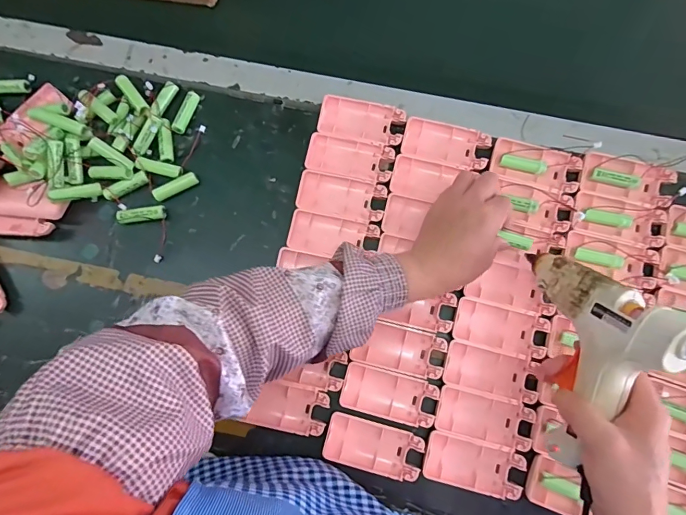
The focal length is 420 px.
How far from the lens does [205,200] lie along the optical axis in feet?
1.55

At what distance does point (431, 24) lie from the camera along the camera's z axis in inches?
32.67

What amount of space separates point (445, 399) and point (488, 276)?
0.14 meters

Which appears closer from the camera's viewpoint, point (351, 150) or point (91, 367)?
point (91, 367)

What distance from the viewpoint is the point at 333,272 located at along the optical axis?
344 millimetres

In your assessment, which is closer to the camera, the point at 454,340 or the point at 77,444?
the point at 77,444

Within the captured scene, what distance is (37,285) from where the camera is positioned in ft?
1.50

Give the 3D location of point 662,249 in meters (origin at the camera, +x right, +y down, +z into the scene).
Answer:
(0.333, -0.008, 0.438)

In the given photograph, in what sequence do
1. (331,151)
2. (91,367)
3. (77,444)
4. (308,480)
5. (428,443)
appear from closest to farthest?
(77,444), (91,367), (308,480), (428,443), (331,151)

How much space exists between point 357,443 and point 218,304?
0.22 meters

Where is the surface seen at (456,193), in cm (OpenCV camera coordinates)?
(10.6, -6.0, 39.3)

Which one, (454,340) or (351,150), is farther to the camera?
(351,150)

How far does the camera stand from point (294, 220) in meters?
0.45

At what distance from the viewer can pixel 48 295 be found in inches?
17.96

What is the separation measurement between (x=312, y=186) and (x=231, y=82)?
165 mm

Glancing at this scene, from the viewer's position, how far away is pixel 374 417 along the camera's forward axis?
414 mm

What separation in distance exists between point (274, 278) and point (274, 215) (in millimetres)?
148

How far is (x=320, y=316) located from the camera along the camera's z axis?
1.092 feet

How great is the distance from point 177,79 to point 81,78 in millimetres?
120

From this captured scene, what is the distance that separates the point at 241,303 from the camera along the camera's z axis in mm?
304

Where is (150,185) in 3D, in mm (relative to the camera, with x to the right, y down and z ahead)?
(-213, -80, 464)

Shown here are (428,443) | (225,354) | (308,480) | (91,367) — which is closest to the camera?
(91,367)

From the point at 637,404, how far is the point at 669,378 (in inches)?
6.90
